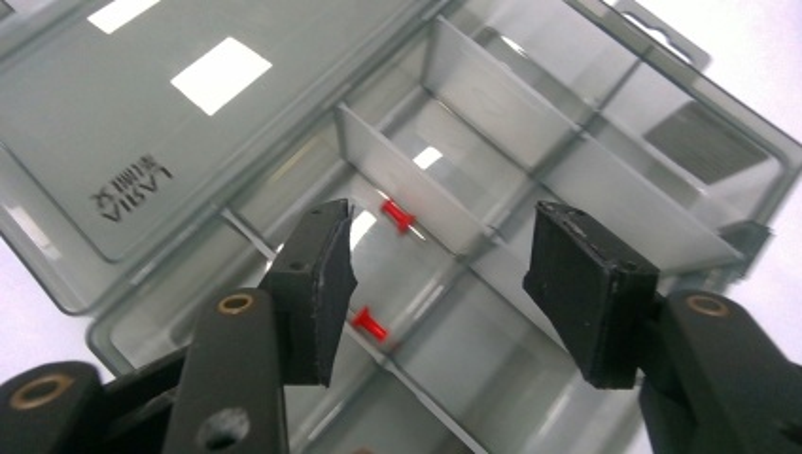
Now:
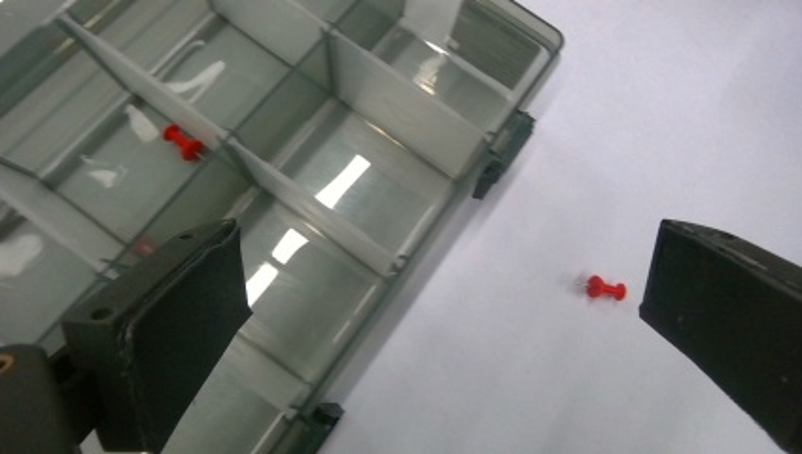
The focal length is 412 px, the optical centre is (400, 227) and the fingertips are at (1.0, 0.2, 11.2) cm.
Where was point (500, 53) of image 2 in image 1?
[711, 153]
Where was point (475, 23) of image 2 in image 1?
[693, 124]
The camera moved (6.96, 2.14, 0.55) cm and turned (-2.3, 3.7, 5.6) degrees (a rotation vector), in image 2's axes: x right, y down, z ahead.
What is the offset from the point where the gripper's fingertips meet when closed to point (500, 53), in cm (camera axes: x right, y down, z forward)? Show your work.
Match in image 1: (711, 153)
Lens distortion: small
Corrected for the turn = (711, 153) rotated by (2.3, -3.7, -5.6) degrees = (665, 112)
Parallax in x = 665 - 500 = 165 px
Pixels from centre = 665 - 400 = 265 px
Depth = (focal length × move right - pixels from centre × move ahead) / parallax = (412 × 6.96 - 265 × 0.55) / 165 = (2867.52 - 145.75) / 165 = 2721.77 / 165 = 16.5 cm
Right of the camera = (x - centre x) × depth / focal length = (500 - 400) × 16.5 / 412 = 4.0 cm
Down from the camera = (y - centre y) × depth / focal length = (53 - 227) × 16.5 / 412 = -7.0 cm
Offset = (right, down, depth) - fingertips = (4.0, -7.0, 16.5) - (1.0, 0.2, 11.2) = (3.0, -7.2, 5.3) cm
Between the fingers? no
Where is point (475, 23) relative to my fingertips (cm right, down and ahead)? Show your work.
Match in image 1: (693, 124)
Lens distortion: small
Corrected for the turn = (693, 124) rotated by (2.3, -3.7, -5.6) degrees = (646, 85)
Parallax in x = 646 - 475 = 171 px
Pixels from centre = 646 - 400 = 246 px
Depth = (focal length × move right - pixels from centre × move ahead) / parallax = (412 × 6.96 - 246 × 0.55) / 171 = (2867.52 - 135.3) / 171 = 2732.22 / 171 = 16.0 cm
Right of the camera = (x - centre x) × depth / focal length = (475 - 400) × 16.0 / 412 = 2.9 cm
Down from the camera = (y - centre y) × depth / focal length = (23 - 227) × 16.0 / 412 = -7.9 cm
Offset = (right, down, depth) - fingertips = (2.9, -7.9, 16.0) - (1.0, 0.2, 11.2) = (1.9, -8.1, 4.8) cm
Between the fingers? no
